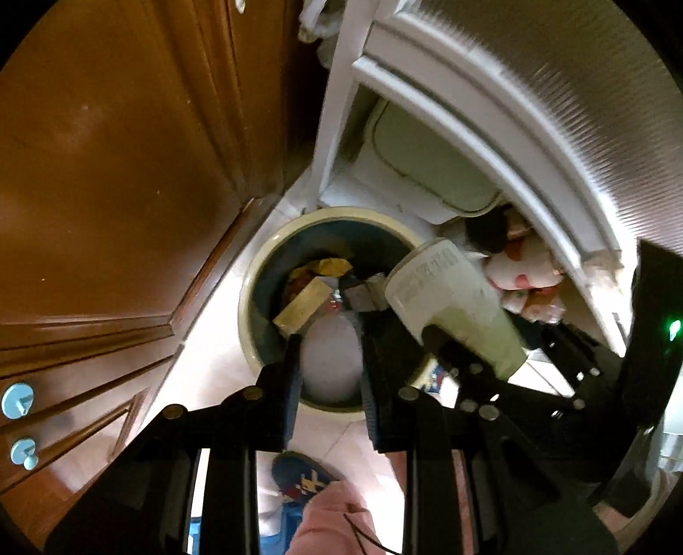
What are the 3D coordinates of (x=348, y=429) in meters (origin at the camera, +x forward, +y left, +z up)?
(0.525, -0.018, -0.334)

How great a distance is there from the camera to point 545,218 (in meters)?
0.150

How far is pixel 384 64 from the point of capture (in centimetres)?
12.9

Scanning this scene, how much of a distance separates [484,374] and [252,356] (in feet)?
0.736

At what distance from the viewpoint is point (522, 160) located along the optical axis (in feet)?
0.431

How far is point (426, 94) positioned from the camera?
0.135 metres

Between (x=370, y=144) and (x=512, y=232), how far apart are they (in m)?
0.252

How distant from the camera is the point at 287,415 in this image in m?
0.074

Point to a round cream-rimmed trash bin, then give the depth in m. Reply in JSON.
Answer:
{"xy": [257, 275], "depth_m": 0.296}

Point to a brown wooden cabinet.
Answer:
(100, 170)

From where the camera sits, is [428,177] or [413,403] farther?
[428,177]

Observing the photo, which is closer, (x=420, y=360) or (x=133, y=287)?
(x=133, y=287)

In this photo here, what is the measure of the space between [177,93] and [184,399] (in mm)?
573

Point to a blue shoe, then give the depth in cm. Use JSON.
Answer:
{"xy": [301, 476], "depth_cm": 44.6}

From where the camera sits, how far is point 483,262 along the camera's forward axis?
1.429ft

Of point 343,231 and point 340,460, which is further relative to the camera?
point 340,460

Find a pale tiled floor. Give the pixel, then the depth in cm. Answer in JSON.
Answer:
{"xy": [205, 371], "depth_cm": 48.6}

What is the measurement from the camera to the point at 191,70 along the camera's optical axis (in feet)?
0.331

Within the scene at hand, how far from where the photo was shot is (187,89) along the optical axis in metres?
0.111

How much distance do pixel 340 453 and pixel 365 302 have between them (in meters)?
0.386

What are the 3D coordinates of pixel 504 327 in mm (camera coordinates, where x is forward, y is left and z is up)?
(135, -95, -29)

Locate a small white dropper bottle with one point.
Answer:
[329, 360]
